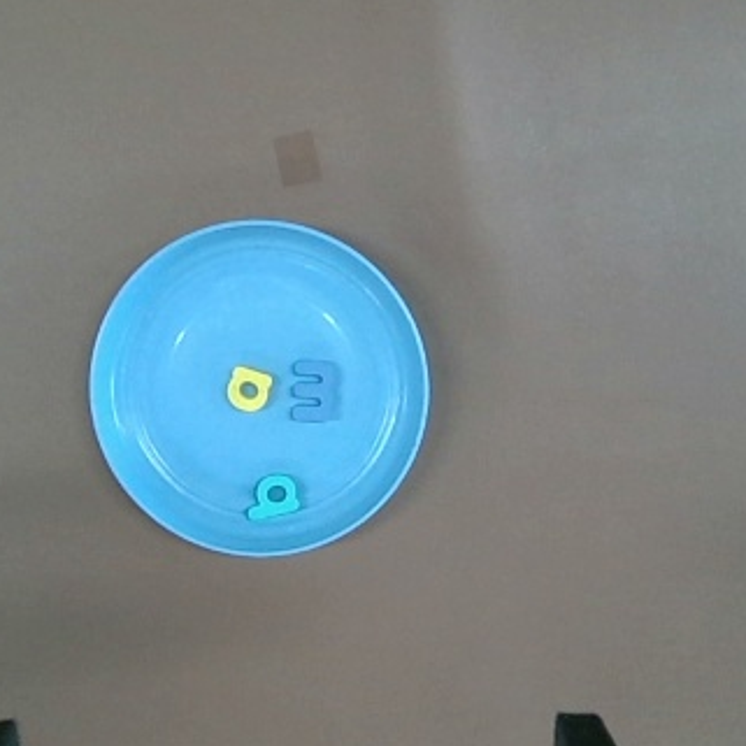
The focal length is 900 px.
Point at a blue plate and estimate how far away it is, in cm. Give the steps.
Pixel: (261, 373)
Endpoints: (91, 389), (428, 389)
Span in pixels = 428 - 91 = 337 px
True span ≈ 19.7 cm
Distance = focal length · true span / span in pixels = 900 · 19.7 / 337 = 52.6 cm
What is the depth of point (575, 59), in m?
0.53
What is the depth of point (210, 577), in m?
0.56
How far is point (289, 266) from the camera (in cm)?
53.6
